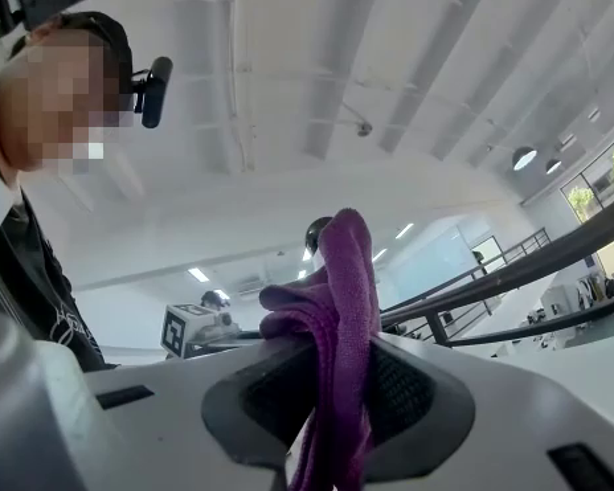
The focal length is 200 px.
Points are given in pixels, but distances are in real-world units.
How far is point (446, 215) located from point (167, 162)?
5677 mm

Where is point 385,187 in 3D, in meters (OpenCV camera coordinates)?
(1.579, -1.195, 3.729)

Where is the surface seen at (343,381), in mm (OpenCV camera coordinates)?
(17, 72, 92)

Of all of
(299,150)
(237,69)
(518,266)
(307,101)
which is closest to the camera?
(518,266)

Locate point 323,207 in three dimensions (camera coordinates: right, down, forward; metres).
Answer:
(0.274, -0.657, 3.356)

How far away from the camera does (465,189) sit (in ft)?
13.611

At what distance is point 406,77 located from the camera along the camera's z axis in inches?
95.28

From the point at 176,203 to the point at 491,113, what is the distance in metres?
6.558

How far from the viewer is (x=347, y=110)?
8.894 feet

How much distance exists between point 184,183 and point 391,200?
3.715 meters

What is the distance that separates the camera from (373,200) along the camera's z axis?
3.603 metres

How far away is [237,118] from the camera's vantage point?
2266 millimetres

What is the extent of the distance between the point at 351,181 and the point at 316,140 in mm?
994

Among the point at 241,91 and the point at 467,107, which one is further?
the point at 467,107

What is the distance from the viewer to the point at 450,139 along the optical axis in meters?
3.638

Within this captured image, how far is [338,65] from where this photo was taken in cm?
207.1

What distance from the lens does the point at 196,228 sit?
9.298 ft

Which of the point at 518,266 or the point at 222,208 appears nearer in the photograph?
the point at 518,266

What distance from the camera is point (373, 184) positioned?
3.694 metres

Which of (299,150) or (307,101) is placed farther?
(299,150)

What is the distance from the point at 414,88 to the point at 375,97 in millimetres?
822

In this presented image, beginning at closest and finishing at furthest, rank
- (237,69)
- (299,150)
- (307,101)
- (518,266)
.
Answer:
(518,266), (237,69), (307,101), (299,150)

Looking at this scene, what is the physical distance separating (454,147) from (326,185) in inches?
135.33
